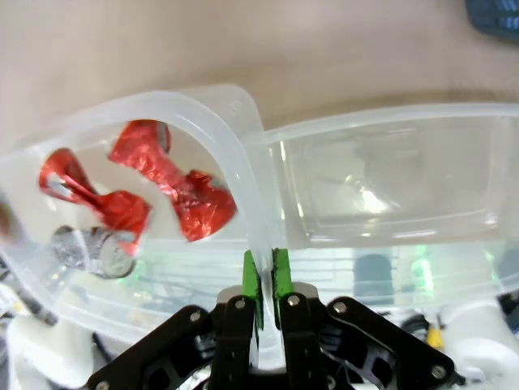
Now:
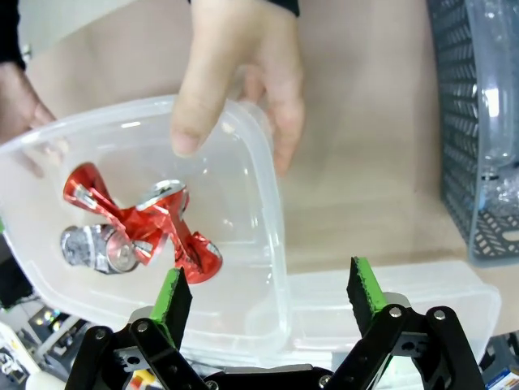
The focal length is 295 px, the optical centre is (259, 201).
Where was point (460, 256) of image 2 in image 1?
[505, 102]
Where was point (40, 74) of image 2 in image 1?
out of view
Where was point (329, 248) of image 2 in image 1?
[343, 82]
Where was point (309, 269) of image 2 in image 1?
[319, 115]
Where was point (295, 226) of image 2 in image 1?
[296, 54]
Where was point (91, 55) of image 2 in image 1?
out of view
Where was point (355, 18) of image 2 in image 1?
out of view
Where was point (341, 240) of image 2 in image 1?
[358, 69]
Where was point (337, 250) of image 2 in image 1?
[354, 85]
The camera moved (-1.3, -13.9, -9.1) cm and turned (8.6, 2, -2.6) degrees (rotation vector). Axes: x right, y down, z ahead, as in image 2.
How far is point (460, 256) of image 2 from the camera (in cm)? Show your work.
In image 1: (505, 102)
Lens distortion: too large to triangulate
Depth ≈ 34.6 cm
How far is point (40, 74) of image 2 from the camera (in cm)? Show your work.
In image 1: out of view, so can't triangulate
Depth ≈ 39.5 cm
